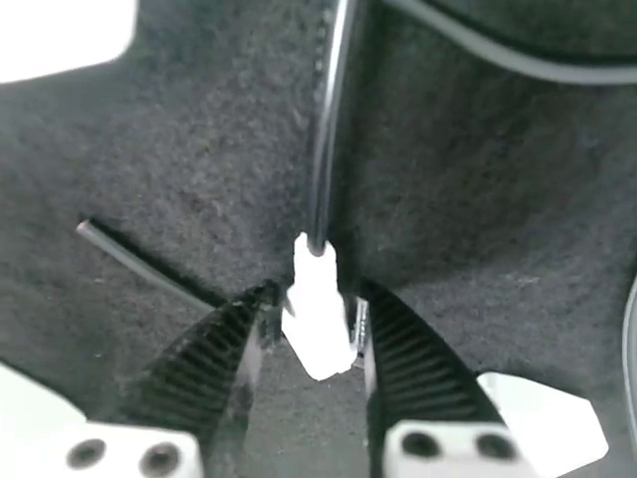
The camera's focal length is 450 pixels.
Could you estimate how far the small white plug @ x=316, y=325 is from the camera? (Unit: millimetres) Approximately 120 millimetres
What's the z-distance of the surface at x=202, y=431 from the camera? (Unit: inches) Approximately 3.1 inches
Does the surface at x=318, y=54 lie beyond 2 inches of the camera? Yes
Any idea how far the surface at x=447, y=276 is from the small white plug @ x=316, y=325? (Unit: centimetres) Approximately 3.8 centimetres
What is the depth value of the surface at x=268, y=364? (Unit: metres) Approximately 0.155 metres
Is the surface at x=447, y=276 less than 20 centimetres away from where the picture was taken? Yes
